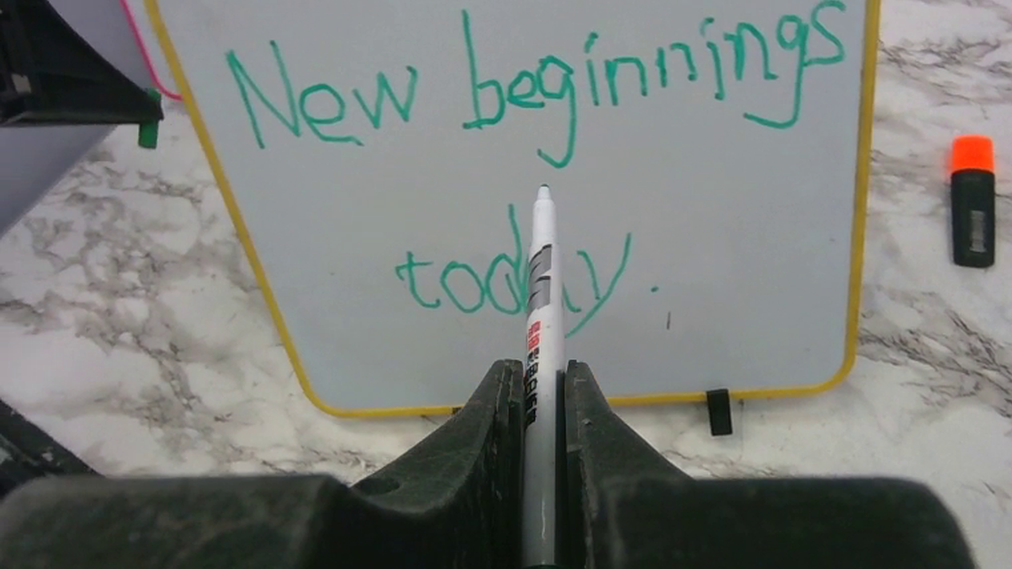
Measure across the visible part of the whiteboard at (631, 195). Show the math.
Actual size ≈ 34.7 cm
Edge pixels: (224, 195), (864, 195)
Size in pixels = 864 − 224 = 640 px
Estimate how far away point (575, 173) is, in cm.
30.0
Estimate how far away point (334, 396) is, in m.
0.382
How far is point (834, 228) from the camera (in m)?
0.296
